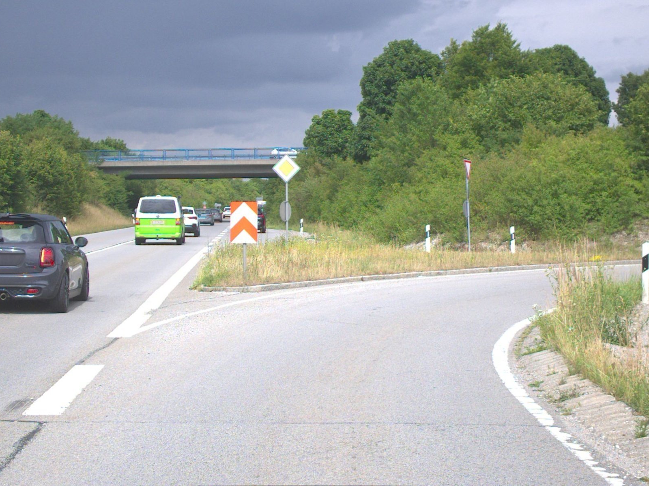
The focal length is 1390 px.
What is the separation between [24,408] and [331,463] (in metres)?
3.07

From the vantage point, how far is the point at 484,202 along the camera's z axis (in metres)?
51.6

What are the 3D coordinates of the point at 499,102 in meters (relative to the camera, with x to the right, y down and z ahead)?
(8.49, -6.80, 67.71)

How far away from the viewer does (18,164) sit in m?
78.1

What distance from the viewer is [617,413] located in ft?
32.9

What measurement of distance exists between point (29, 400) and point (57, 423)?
3.61 feet

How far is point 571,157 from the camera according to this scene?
5068 centimetres

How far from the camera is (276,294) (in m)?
23.3

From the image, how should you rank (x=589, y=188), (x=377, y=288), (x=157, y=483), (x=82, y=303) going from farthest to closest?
(x=589, y=188) > (x=377, y=288) > (x=82, y=303) > (x=157, y=483)

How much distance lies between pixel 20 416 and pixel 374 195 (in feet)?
214

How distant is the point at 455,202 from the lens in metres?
53.5

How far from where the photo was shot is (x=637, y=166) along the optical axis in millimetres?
49018

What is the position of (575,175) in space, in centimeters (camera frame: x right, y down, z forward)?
(884, -238, 4911)

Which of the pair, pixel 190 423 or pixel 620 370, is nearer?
pixel 190 423

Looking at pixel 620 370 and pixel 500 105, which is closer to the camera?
pixel 620 370

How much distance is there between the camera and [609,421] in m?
9.77

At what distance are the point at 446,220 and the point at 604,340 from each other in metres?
41.5

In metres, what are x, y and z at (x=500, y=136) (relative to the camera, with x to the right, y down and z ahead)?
(7.55, -4.55, 59.91)

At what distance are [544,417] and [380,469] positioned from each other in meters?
2.31

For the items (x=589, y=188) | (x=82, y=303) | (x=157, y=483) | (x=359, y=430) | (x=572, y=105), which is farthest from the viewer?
(x=572, y=105)

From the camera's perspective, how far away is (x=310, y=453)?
8.48 m

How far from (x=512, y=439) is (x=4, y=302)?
35.3ft
